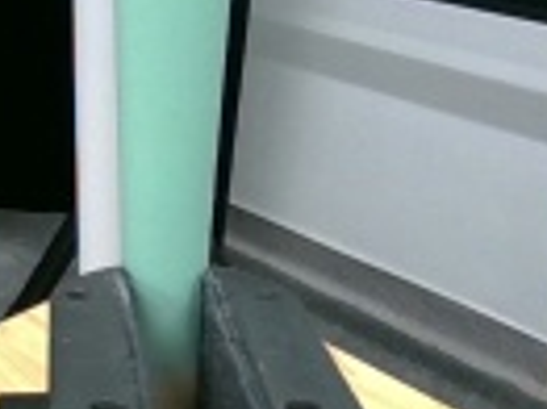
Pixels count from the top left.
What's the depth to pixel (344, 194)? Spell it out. one hundred seventy-eight centimetres
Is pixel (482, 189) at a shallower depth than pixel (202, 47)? nope
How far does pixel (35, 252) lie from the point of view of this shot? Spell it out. one hundred eighty-four centimetres
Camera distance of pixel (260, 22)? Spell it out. one hundred seventy-eight centimetres
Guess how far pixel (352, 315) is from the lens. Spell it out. one hundred seventy-five centimetres
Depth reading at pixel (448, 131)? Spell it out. one hundred sixty-one centimetres
